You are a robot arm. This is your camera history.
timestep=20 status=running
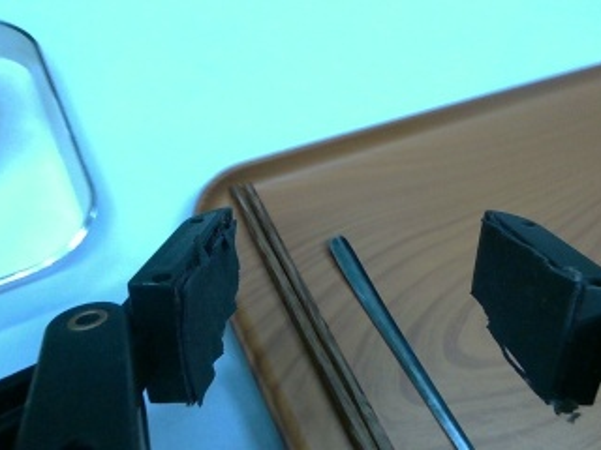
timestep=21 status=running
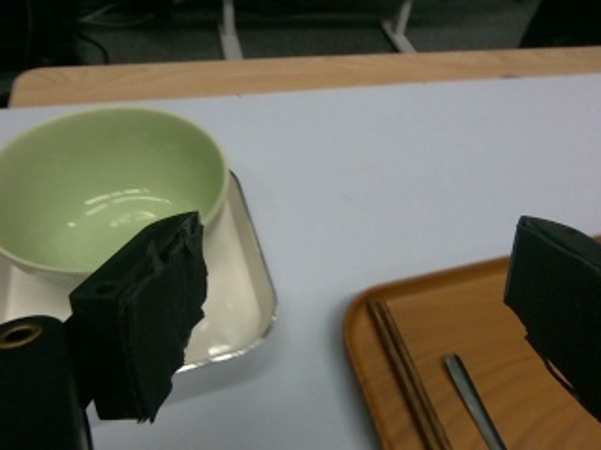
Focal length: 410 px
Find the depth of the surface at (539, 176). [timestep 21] It's about 350 mm away.
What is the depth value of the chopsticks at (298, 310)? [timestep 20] It's roughly 171 mm from the lens.
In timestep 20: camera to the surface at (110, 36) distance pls Looks like 244 mm.
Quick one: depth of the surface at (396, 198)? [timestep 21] Depth: 316 mm.
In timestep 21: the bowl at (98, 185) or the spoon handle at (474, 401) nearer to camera I'd say the spoon handle.
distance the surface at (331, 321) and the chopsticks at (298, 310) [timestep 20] Somewhere around 15 mm.
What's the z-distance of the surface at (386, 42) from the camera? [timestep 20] About 286 mm.
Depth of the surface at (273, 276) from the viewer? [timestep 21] Somewhere near 260 mm.
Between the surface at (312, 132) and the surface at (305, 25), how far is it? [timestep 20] Best guess: 98 mm.
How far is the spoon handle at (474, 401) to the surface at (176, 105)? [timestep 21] approx 322 mm
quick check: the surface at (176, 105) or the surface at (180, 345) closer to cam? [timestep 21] The surface at (180, 345) is closer to the camera.
